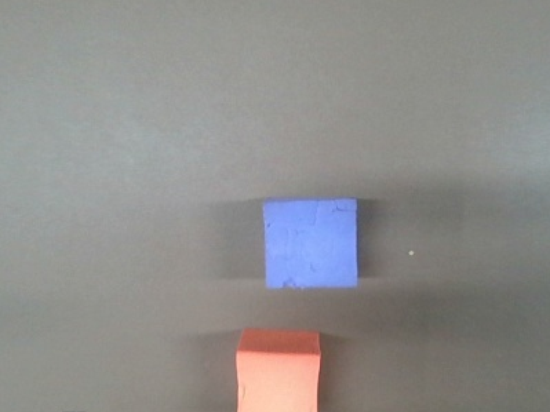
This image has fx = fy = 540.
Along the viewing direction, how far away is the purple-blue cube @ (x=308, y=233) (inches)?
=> About 13.8 inches.
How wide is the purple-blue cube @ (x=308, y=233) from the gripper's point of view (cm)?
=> About 6.0 centimeters.
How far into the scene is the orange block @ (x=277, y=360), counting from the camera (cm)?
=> About 36.4 centimeters.
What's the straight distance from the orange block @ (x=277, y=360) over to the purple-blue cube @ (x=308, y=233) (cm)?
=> About 8.9 centimeters.
